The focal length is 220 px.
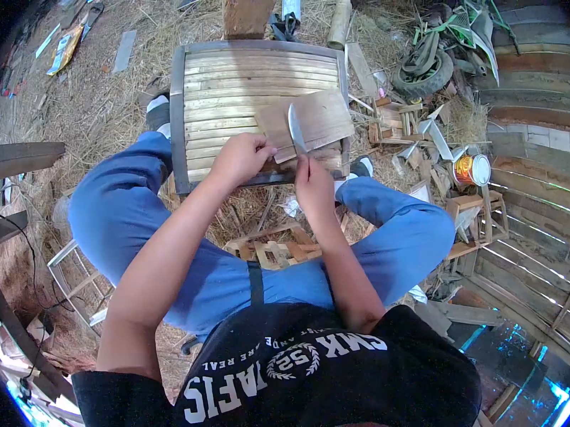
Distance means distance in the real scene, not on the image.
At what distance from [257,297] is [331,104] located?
0.424 meters

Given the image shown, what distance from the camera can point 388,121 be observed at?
909 millimetres

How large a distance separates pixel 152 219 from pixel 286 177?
0.922ft

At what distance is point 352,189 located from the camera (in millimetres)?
742

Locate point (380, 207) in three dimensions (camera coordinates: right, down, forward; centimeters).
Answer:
(28.2, -2.0, 60.3)

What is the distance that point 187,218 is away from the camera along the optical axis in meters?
0.263

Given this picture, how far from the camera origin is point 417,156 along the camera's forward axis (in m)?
0.990

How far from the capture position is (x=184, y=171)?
0.398 meters

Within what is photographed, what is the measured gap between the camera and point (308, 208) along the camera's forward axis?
15.44 inches

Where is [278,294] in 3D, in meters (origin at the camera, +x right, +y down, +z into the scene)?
(-0.015, 0.164, 0.423)

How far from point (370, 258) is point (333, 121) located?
31.7 cm

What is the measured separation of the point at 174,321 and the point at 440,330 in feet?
5.434

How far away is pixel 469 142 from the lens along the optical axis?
2.732 feet

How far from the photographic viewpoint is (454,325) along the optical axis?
3.656 ft

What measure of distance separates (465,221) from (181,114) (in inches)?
60.89

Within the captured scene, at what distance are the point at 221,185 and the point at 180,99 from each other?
0.240 meters

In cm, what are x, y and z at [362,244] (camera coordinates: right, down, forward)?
(18.9, 7.5, 50.9)

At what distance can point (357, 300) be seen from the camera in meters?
0.369
